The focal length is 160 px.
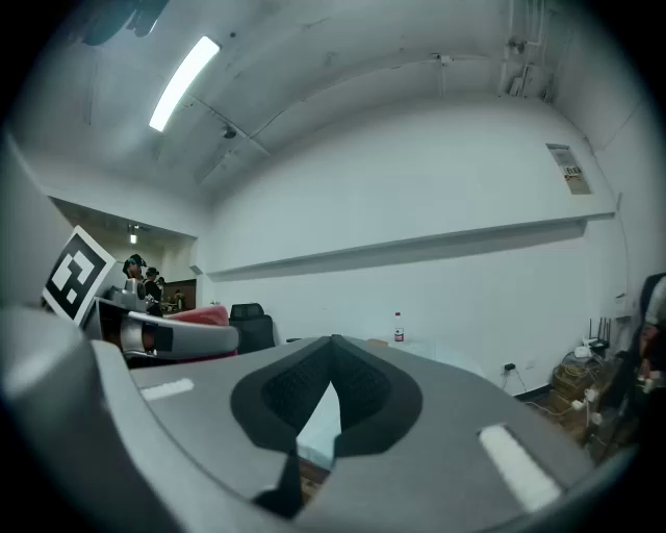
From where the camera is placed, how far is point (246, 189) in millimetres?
2051

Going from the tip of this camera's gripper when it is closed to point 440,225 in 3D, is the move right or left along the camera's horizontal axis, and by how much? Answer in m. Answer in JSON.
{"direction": "right", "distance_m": 0.763}

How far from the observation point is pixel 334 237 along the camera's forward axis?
4.323 ft

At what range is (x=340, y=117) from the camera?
1.465 metres

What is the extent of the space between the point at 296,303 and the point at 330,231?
821mm

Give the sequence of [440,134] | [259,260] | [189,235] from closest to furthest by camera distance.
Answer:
[440,134]
[259,260]
[189,235]

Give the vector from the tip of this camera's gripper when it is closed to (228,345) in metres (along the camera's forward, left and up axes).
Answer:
(0.011, 0.089, -0.021)

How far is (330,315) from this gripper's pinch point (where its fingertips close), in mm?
1370

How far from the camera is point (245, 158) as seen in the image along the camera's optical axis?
1.947 metres

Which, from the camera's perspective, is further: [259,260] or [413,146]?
[259,260]

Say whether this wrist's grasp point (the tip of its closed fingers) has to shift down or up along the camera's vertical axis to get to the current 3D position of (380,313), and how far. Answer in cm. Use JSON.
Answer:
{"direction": "down", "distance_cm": 35.9}

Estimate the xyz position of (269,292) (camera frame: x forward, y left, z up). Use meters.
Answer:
(1.780, 0.774, -0.340)

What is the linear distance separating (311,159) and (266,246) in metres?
1.092

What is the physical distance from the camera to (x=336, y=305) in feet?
4.574

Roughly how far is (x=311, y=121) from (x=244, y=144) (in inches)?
39.34

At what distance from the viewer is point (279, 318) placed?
65.33 inches

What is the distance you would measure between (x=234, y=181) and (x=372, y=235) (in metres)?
2.587

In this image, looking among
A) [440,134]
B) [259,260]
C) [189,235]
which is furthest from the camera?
[189,235]

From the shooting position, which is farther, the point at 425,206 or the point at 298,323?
the point at 298,323

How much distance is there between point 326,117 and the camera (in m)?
1.456

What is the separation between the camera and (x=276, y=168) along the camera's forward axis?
5.946 feet

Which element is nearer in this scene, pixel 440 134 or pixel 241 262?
pixel 440 134

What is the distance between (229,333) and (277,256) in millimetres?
1535

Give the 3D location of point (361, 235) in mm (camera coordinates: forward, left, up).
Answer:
(1217, -218, 218)

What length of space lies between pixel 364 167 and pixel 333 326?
147.9 centimetres

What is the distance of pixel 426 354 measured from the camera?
0.751 meters

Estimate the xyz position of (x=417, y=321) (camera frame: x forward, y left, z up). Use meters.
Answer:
(1.090, -0.646, -0.445)
